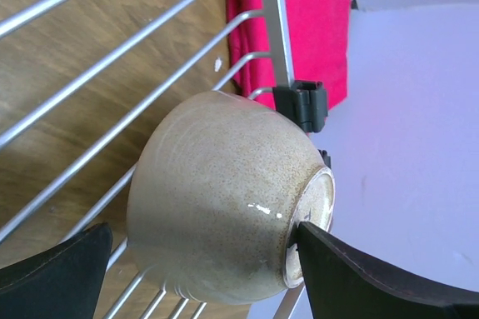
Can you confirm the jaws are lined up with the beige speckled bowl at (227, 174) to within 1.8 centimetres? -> no
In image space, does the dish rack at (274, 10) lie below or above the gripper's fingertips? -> above
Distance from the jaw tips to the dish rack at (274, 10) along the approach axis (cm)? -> 9.2 centimetres
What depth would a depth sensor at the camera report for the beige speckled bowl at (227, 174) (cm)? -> 12.3 centimetres
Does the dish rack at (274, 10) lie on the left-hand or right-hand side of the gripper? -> right
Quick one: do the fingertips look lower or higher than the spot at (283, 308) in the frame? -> higher
